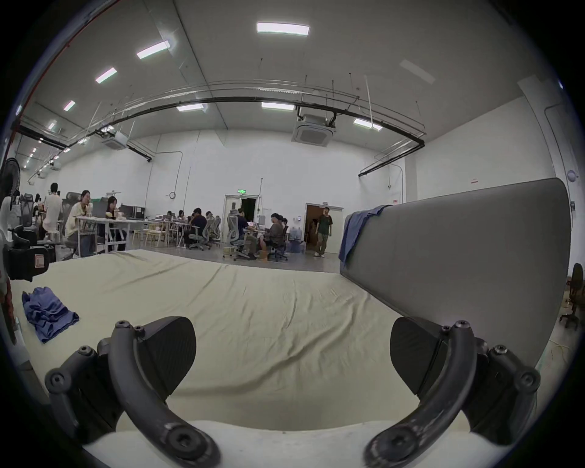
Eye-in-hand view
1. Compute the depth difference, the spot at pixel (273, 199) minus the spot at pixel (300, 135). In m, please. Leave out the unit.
3.18
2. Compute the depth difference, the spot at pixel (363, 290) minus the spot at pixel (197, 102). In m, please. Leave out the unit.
-2.11
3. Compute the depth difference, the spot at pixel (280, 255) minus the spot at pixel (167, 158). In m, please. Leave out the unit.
-1.73
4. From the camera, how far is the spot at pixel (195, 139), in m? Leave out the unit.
6.71
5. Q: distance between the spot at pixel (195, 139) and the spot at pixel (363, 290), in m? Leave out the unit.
9.16
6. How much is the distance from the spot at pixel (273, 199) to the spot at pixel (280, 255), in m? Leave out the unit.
3.23
